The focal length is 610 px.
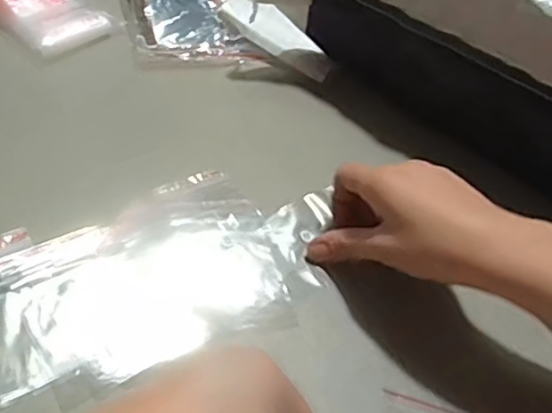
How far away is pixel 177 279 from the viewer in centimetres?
41.3

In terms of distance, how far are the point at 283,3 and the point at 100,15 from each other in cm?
18.2

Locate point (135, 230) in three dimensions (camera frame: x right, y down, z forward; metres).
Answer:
(-0.102, 0.018, 0.432)

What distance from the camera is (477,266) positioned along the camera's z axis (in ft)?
1.230

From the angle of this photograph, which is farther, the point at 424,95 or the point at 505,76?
the point at 424,95

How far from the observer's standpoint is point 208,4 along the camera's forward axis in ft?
2.001

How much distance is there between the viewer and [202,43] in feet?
1.924

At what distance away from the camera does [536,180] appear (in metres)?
0.555

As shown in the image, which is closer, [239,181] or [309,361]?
[309,361]

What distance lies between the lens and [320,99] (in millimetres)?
593

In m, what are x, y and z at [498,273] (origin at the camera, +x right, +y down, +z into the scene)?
(0.122, 0.036, 0.371)

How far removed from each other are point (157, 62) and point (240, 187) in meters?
0.170

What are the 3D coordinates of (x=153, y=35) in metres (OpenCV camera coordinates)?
(-0.121, -0.170, 0.579)

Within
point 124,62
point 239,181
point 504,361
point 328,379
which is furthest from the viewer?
point 124,62

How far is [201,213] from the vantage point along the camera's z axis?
0.454m

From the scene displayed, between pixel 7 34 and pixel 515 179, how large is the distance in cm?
48.5

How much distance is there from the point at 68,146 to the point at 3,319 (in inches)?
6.71

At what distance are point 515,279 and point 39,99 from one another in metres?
0.391

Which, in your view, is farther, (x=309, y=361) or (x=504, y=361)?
(x=504, y=361)

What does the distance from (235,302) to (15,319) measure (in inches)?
5.54

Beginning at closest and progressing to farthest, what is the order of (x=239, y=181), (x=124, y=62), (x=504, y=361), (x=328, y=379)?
(x=328, y=379) → (x=504, y=361) → (x=239, y=181) → (x=124, y=62)

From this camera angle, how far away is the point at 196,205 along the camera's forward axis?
45.8 centimetres

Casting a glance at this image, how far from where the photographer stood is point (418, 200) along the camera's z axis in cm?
39.5
